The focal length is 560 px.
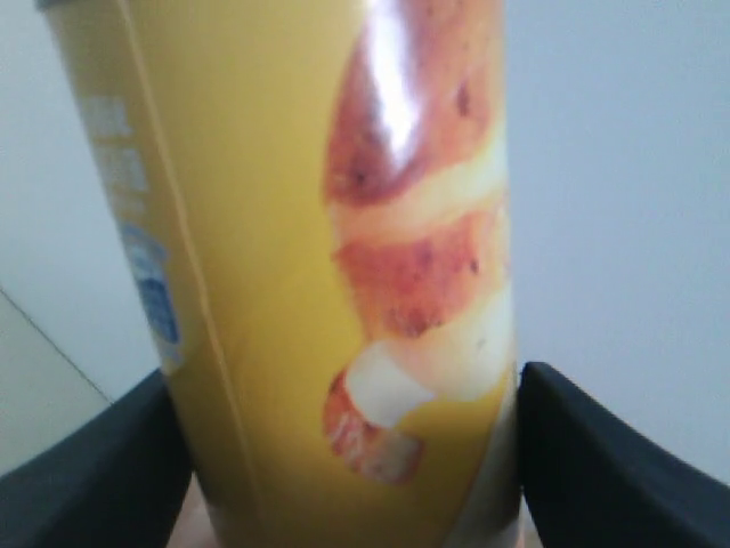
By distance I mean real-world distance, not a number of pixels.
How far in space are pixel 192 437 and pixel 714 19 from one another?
0.796ft

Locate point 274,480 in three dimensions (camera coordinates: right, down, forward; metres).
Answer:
(-0.012, 0.031, 0.077)

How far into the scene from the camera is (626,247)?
0.795 feet

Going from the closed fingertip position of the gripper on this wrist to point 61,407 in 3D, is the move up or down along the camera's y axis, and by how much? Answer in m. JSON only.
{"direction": "down", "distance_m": 0.079}

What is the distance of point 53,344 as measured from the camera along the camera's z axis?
456 millimetres

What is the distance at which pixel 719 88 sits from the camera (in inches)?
8.81

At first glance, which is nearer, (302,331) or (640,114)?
(302,331)

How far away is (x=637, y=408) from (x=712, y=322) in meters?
0.05

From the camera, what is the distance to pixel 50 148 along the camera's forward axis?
450 millimetres

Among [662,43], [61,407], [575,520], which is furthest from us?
[61,407]

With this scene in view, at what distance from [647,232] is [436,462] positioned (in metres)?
0.20

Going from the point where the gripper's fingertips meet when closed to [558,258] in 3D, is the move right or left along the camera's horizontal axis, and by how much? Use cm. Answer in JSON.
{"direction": "right", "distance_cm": 9.0}

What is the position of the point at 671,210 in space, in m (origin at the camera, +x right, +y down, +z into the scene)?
(0.127, -0.016, 0.234)

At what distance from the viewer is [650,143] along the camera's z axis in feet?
0.78

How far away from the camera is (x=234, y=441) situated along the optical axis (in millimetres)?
78

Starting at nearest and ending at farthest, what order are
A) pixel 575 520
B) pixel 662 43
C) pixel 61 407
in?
pixel 575 520
pixel 662 43
pixel 61 407

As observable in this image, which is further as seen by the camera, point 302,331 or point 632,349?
point 632,349

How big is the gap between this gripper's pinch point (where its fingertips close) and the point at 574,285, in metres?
0.17

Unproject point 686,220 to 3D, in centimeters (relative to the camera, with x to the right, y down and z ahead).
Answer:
(13.1, -1.2, 23.1)

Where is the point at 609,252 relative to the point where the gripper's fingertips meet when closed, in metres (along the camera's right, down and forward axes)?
(0.108, -0.031, 0.126)

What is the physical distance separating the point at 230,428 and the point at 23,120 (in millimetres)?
484

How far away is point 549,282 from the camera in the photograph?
26.2 cm

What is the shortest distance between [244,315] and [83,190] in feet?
1.38

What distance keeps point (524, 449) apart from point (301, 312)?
4.0cm

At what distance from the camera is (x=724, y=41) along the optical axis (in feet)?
0.72

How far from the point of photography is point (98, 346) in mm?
432

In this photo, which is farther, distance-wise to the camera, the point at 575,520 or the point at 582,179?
the point at 582,179
